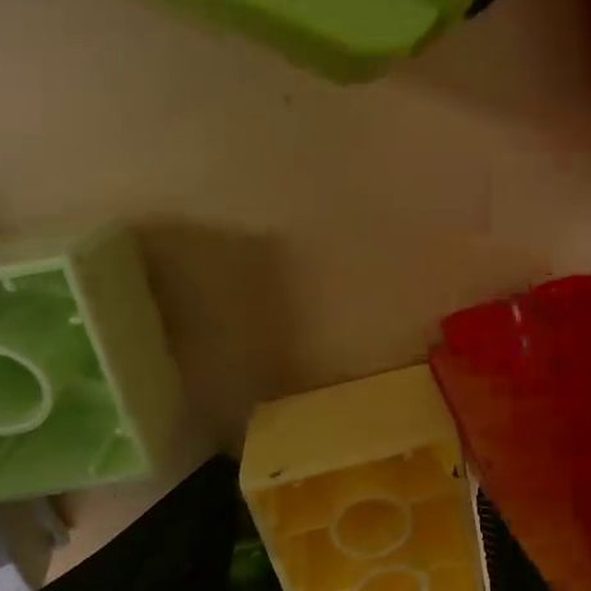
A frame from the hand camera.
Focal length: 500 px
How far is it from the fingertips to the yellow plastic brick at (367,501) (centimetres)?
1.5 centimetres.
